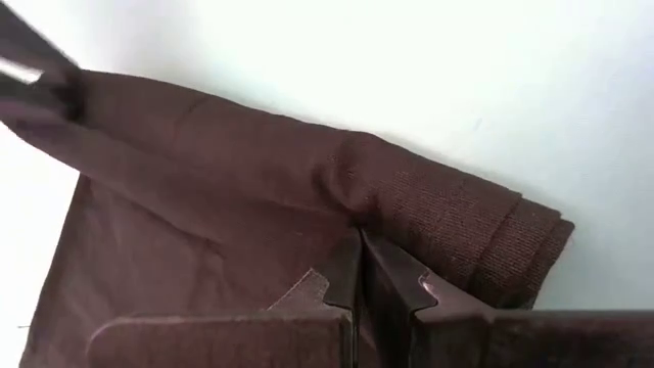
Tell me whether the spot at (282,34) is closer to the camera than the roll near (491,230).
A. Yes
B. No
B
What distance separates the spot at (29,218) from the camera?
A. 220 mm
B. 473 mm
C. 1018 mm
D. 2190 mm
A
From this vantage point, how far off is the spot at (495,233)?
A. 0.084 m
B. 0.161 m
A
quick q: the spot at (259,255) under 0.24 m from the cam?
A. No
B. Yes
B
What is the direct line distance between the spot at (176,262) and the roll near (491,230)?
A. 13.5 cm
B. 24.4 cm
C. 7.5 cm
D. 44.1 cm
A
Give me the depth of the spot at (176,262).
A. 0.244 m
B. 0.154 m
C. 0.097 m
B
